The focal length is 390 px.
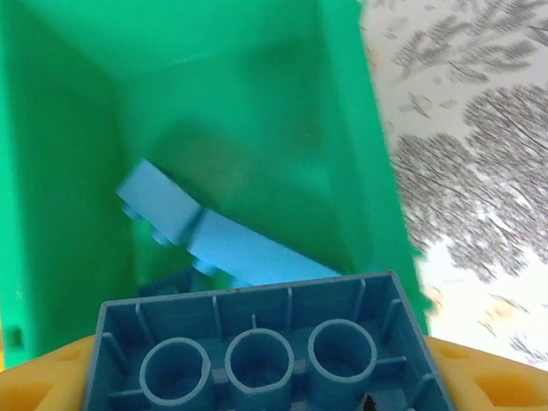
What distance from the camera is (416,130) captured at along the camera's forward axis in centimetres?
18.2

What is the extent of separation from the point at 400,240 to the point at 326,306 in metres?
0.03

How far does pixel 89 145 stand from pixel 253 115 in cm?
7.5

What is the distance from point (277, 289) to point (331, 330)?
14mm

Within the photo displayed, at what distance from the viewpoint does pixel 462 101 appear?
7.13 inches

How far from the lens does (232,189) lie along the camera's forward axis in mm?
186

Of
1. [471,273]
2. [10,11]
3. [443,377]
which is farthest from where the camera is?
[471,273]

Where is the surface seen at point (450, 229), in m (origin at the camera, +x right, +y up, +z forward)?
(0.079, -0.011, 0.178)

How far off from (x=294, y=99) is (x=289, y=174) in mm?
35

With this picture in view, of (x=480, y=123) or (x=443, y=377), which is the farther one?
(x=480, y=123)

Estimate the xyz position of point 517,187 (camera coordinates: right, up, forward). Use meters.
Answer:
(0.107, 0.008, 0.176)

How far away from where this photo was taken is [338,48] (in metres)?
0.11

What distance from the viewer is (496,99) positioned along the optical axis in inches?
7.07

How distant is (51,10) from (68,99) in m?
0.03

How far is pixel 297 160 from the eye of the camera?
7.24 inches

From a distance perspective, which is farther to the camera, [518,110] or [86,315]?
[518,110]

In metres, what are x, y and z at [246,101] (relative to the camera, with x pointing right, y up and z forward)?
(-0.013, 0.050, 0.188)

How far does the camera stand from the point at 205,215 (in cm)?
15.5

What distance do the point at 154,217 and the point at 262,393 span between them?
0.10 meters

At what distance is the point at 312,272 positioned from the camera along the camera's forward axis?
15.0 centimetres

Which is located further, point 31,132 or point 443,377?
point 31,132

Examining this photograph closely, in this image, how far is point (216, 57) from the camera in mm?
191

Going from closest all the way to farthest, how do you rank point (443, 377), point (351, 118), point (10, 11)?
point (443, 377), point (351, 118), point (10, 11)
